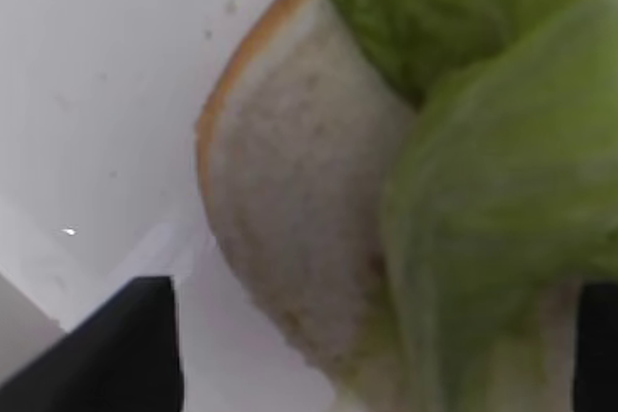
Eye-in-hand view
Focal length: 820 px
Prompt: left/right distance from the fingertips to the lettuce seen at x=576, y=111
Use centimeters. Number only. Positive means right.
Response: +2.2

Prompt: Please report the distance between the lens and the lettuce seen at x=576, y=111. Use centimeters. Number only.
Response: 9.1

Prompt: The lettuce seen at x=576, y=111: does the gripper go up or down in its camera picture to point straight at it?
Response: up

